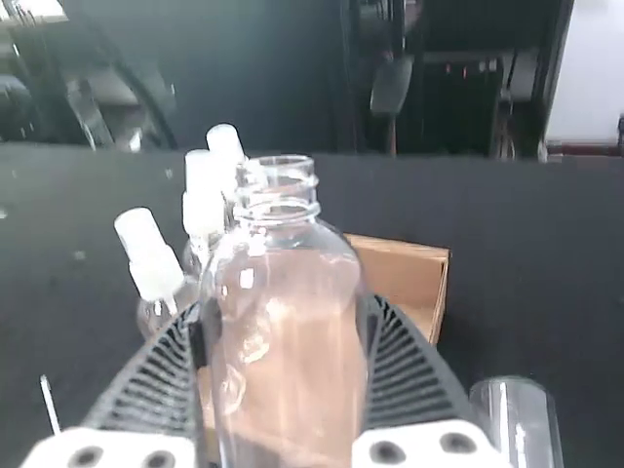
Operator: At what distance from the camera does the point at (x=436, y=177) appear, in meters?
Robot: ~0.417 m
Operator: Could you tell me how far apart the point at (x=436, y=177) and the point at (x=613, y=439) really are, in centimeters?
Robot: ~25.1 cm
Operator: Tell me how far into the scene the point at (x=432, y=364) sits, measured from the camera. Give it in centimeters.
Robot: ~9.6 cm
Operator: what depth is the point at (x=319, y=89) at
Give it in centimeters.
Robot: ~78.4 cm
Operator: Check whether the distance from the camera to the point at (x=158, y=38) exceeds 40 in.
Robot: no
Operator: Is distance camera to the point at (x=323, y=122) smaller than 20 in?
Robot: no
